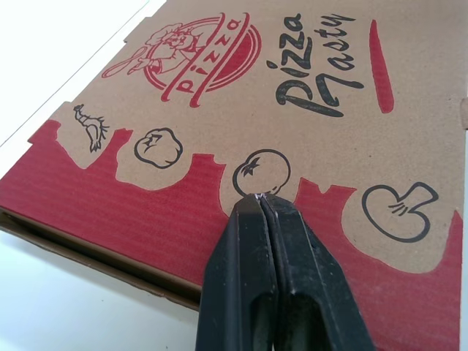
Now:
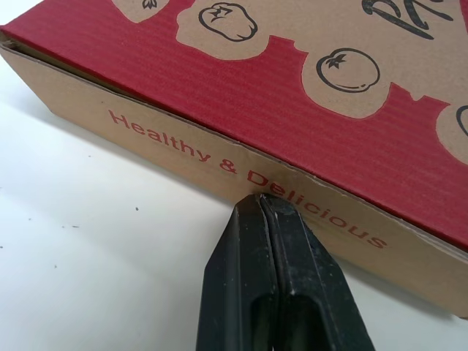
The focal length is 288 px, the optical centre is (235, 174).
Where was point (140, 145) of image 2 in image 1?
hidden
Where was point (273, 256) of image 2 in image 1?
on the gripper
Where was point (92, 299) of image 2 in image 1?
out of view
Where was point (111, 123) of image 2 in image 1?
hidden
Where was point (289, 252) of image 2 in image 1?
on the gripper
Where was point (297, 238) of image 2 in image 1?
on the gripper
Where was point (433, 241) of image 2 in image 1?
out of view
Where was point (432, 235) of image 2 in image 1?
out of view
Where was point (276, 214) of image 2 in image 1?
on the gripper
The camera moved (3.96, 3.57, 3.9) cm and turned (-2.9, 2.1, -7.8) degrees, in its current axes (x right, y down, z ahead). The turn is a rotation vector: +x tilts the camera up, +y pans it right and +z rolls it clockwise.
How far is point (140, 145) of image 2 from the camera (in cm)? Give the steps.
Same point in image 1: hidden, so can't triangulate
Depth ≈ 10.8 cm
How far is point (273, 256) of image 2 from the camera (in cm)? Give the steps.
Same point in image 1: it moves with the camera, so can't triangulate
Depth ≈ 6.6 cm
